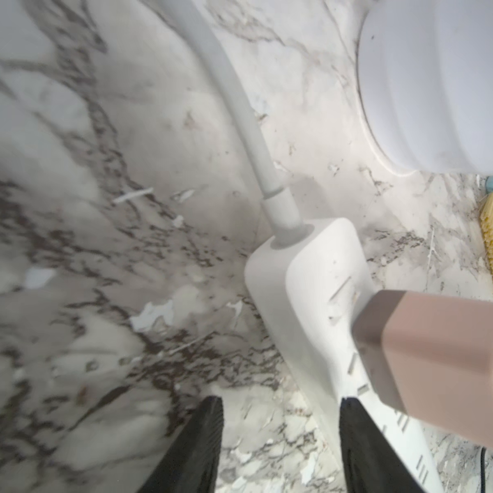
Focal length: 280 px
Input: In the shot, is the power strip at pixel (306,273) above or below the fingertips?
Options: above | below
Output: above
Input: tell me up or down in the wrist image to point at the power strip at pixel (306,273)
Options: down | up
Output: up
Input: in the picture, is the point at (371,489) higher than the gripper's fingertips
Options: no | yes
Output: no
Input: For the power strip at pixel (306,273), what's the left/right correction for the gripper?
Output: 0.8 cm right
